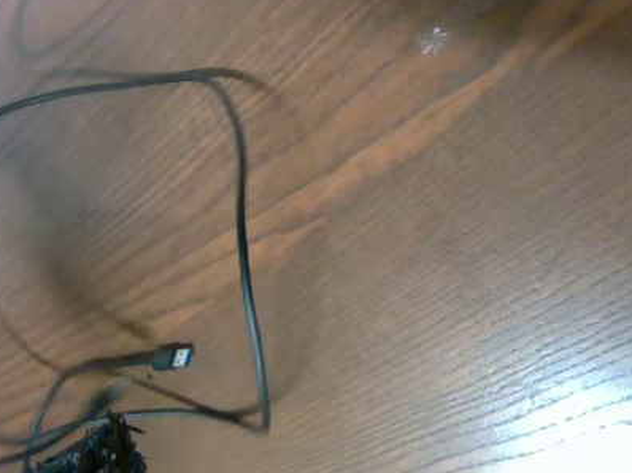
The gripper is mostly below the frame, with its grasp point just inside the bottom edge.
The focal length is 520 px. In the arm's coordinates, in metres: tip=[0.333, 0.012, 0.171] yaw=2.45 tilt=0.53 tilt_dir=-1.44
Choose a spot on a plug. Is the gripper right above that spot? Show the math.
Plug: pixel (172, 359)
Spot straight below the gripper: (522, 308)
Error right in the picture: about -0.239 m
Error up in the picture: about -0.052 m
Picture right, in the arm's axes = (cos(yaw), sin(yaw)) = (cos(2.45), sin(2.45)) = (-0.770, 0.638)
Picture up, in the arm's axes = (-sin(yaw), cos(yaw)) = (-0.638, -0.770)
Move = error right * picture right + error up * picture up = -0.239 * (-0.770, 0.638) + (-0.052) * (-0.638, -0.770) = (0.217, -0.112) m
Target = tip + move = (0.333, 0.012) + (0.217, -0.112) = (0.550, -0.100) m
Length of the move = sqrt(0.217^2 + (-0.112)^2) = 0.244 m
Lined up (within 0.02 m)? 0.244 >= 0.02, so no
